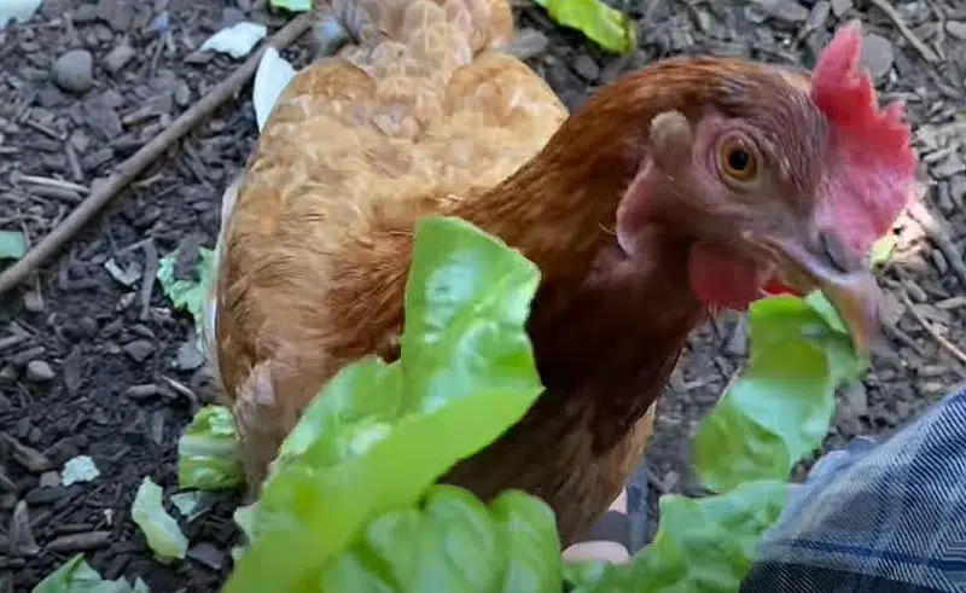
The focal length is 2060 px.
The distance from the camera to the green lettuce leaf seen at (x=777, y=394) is fifty-six centimetres.
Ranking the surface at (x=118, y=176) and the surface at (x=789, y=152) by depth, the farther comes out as the surface at (x=118, y=176).
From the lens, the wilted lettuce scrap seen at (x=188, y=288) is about eighty-eight centimetres away.
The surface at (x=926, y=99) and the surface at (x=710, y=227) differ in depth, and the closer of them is the surface at (x=710, y=227).
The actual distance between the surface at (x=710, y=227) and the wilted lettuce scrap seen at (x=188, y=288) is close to thirty-eight centimetres.
